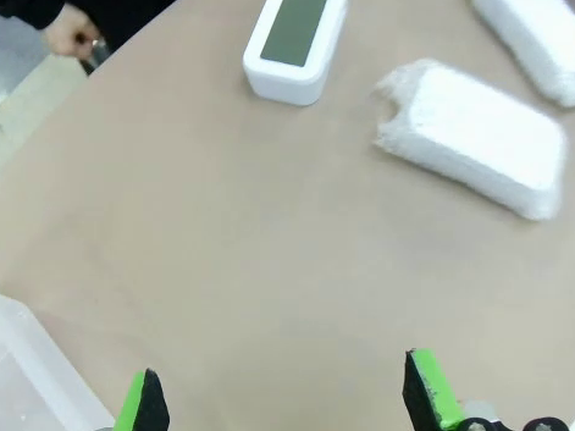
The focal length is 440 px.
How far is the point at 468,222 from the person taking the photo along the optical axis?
1.219ft

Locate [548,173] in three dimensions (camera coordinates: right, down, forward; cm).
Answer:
(21.8, -3.7, 32.3)

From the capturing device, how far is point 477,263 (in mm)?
363

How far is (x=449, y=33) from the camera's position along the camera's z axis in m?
0.41

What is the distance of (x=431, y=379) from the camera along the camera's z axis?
0.12m

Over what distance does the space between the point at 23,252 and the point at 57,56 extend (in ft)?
4.76

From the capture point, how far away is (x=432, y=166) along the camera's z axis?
36.7cm

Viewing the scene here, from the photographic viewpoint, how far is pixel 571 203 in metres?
0.37

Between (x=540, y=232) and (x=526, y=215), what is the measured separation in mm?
33

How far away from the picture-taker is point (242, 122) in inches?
15.91

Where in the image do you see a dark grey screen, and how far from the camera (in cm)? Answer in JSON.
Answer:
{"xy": [297, 31], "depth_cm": 37.1}

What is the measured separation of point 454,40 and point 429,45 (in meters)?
0.03

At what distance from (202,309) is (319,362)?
109mm

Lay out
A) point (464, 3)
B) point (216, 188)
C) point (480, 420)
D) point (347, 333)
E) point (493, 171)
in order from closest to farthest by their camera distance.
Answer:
point (480, 420) → point (493, 171) → point (347, 333) → point (216, 188) → point (464, 3)

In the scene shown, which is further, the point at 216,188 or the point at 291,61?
the point at 216,188

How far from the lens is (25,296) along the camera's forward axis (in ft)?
1.24

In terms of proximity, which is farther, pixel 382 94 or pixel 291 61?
pixel 382 94

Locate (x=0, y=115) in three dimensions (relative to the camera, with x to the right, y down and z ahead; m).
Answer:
(-1.128, -0.420, 1.469)
